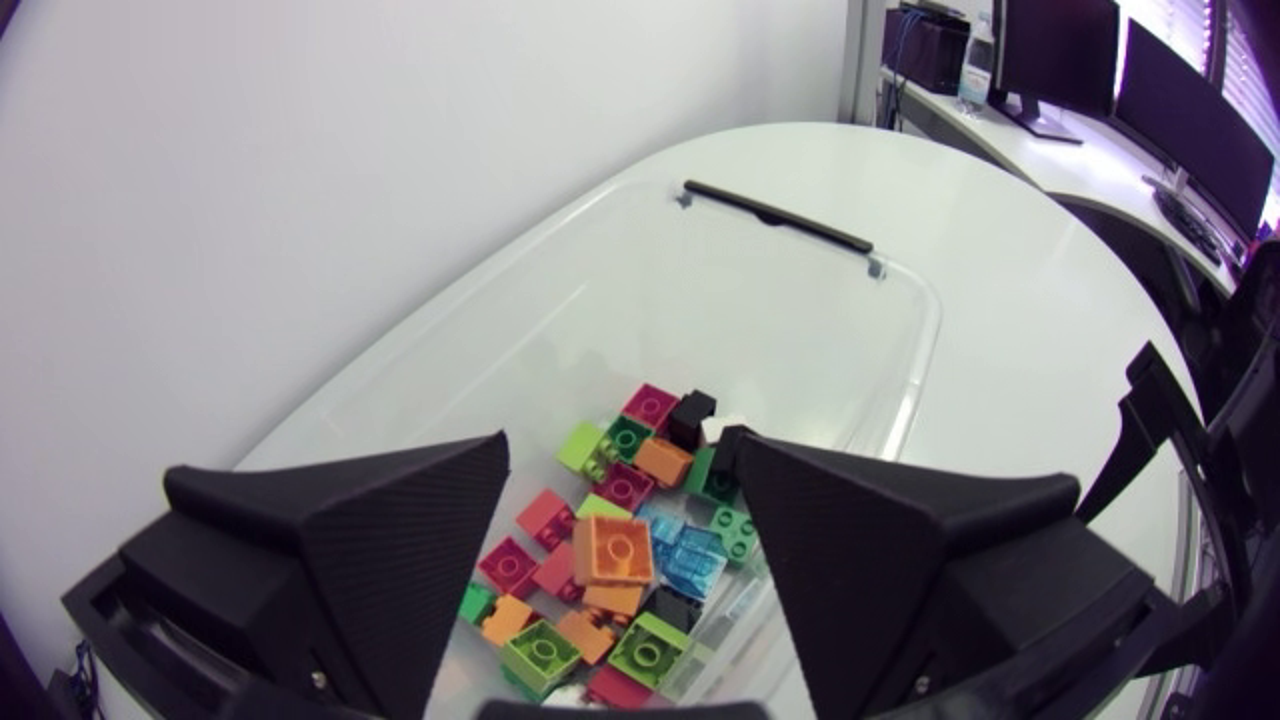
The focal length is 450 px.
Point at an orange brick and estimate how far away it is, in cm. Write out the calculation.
Pixel: (665, 461)
Edge pixels: (640, 446), (685, 476)
Apparent size = sqrt((685 - 640)^2 + (476 - 446)^2) = 54 px
True size ≈ 3.5 cm
Distance from the camera = focal length * true size / apparent size = 450 * 3.5 / 54 = 29.2 cm
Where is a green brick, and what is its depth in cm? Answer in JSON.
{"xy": [647, 653], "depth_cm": 19.3}
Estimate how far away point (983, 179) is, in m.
0.572
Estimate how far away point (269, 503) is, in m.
0.039
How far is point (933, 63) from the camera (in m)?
0.822
